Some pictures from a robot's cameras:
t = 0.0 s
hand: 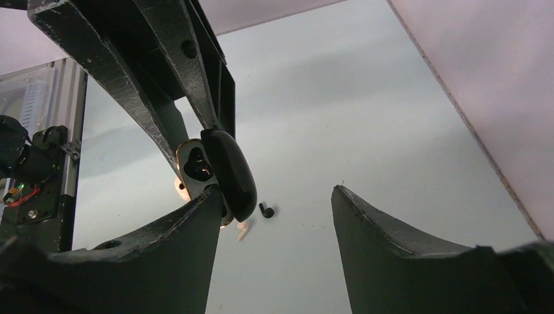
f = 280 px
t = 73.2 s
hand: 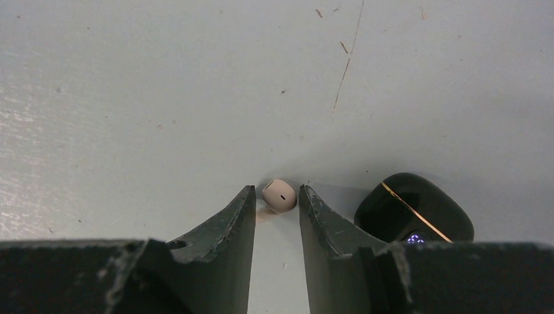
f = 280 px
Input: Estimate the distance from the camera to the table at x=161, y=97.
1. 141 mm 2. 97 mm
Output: 1
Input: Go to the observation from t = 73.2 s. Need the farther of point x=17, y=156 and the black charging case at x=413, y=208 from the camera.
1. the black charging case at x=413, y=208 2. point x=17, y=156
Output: 2
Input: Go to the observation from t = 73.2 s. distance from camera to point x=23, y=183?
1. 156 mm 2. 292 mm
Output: 1
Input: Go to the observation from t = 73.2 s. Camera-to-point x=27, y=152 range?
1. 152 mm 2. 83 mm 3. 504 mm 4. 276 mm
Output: 1
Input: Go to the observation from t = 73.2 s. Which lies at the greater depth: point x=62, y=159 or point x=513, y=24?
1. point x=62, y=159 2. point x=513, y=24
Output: 1
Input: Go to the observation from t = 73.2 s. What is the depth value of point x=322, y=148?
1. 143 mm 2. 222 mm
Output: 1
